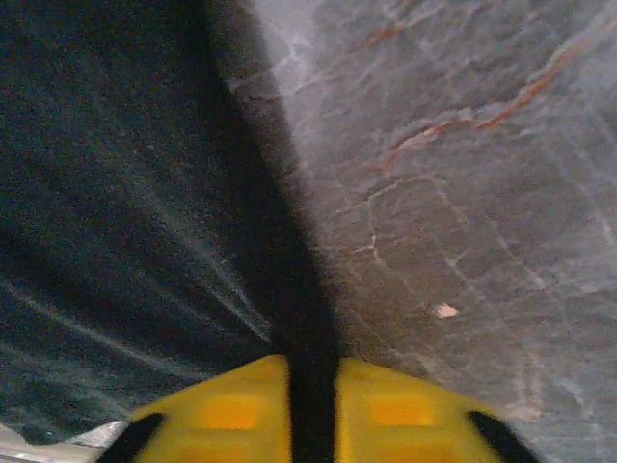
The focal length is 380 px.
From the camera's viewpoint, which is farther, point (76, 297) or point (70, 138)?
point (76, 297)

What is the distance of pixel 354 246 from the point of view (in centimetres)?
6.6

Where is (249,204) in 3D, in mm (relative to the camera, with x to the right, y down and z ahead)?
(-11, -4, 65)

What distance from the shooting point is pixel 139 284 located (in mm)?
84

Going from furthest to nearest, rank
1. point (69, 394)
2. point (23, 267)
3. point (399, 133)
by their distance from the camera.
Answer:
point (69, 394)
point (23, 267)
point (399, 133)

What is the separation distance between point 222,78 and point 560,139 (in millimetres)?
47

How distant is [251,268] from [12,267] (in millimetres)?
64

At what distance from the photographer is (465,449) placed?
0.055m

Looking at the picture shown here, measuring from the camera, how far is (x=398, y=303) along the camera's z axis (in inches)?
2.78

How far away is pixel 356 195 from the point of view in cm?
6.1

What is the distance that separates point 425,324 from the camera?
0.072m

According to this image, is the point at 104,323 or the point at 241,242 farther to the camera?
the point at 104,323

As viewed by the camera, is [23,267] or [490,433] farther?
[23,267]

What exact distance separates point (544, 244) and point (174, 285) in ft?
0.229

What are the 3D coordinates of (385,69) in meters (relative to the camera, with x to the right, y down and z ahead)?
(0.010, -0.021, 0.050)

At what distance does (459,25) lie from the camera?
0.147 feet

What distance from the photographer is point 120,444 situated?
0.184 feet

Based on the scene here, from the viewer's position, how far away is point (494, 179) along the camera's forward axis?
54 mm

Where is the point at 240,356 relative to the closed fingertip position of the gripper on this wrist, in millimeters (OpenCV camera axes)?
(-17, -5, -5)

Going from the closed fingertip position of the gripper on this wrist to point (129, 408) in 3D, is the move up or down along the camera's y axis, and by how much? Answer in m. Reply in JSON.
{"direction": "down", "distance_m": 0.024}

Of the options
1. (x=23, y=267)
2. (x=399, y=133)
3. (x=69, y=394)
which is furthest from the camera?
(x=69, y=394)

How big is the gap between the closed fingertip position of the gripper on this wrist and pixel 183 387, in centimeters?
4.0

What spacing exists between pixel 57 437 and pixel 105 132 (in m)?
0.151

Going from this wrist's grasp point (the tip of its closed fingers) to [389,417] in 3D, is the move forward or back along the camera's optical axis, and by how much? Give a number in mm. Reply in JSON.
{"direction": "back", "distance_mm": 21}

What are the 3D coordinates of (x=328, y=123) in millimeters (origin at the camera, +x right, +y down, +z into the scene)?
(2, -15, 56)
